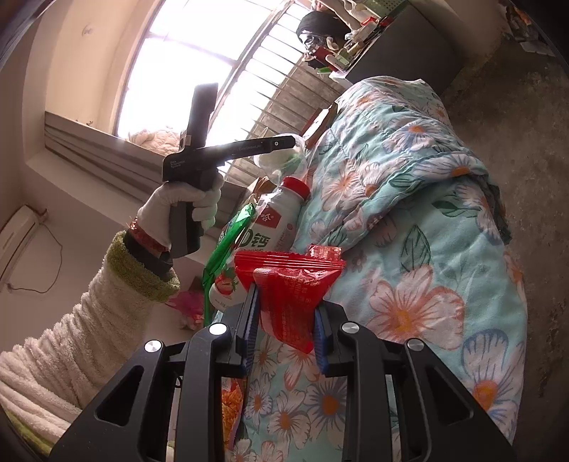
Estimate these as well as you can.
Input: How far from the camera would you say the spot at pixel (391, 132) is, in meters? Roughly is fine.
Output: It's about 0.18 meters away.
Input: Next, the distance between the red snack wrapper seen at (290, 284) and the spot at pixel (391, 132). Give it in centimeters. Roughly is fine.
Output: ~18 centimeters
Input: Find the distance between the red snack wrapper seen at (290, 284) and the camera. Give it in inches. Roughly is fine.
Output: About 4 inches from the camera.
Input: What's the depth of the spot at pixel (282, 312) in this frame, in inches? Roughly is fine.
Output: The camera is 4 inches from the spot at pixel (282, 312).
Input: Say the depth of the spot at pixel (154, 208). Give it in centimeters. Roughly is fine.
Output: Somewhere near 24 centimeters.
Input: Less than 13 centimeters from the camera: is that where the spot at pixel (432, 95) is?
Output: nope
